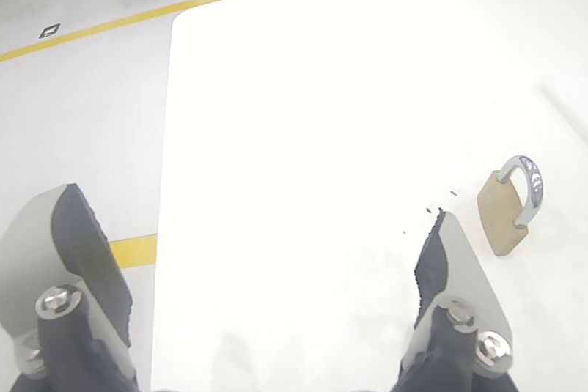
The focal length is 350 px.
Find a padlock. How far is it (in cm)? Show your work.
Pixel: (504, 222)
Edges: (480, 191), (533, 216)
Size in the image = √((533 - 480)² + (216 - 191)²) = 59 px
True size ≈ 3.6 cm
Depth = focal length × true size / size in the image = 350 × 3.6 / 59 = 21.4 cm
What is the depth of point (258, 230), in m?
0.266
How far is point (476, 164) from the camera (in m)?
0.261
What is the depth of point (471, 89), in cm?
30.2
